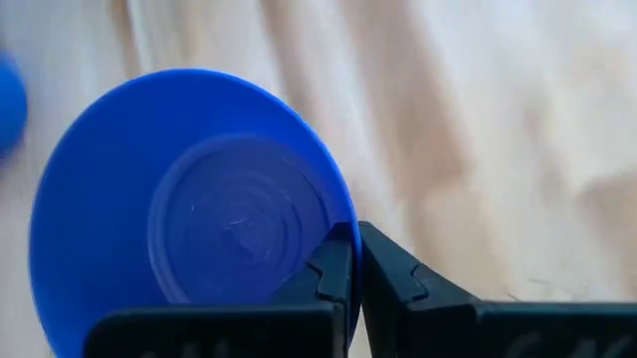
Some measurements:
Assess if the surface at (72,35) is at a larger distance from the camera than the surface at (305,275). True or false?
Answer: True
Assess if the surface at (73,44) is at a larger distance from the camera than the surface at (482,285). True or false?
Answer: True
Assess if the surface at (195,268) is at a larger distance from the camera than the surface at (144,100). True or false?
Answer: True
